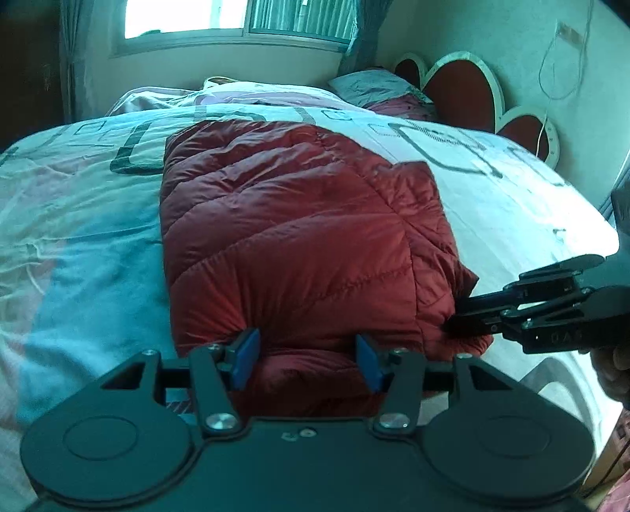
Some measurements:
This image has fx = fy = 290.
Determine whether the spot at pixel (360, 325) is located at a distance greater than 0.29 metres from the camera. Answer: no
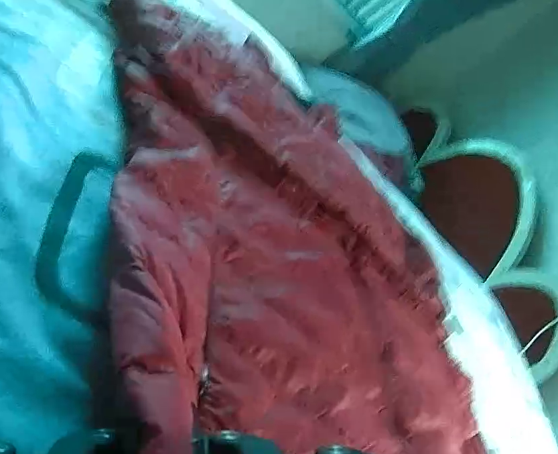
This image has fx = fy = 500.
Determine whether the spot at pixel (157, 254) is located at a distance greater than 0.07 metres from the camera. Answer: yes
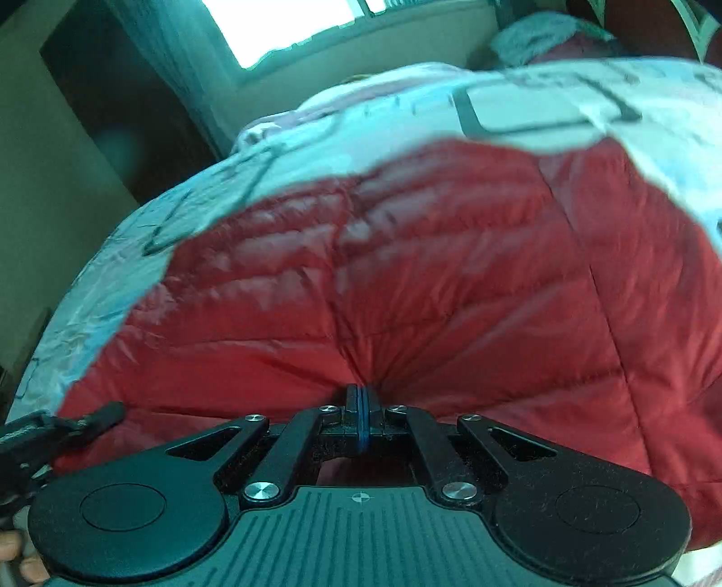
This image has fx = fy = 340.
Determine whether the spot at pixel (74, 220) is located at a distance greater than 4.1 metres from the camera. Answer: no
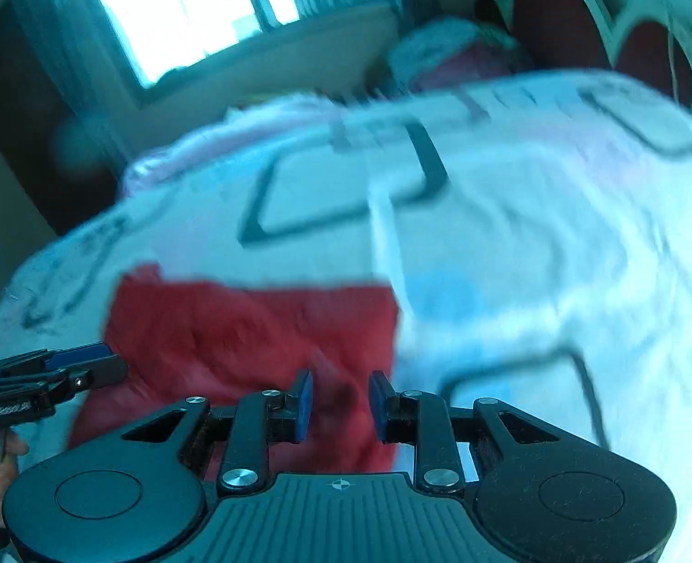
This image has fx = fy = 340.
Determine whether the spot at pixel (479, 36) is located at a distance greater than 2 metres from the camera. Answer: no
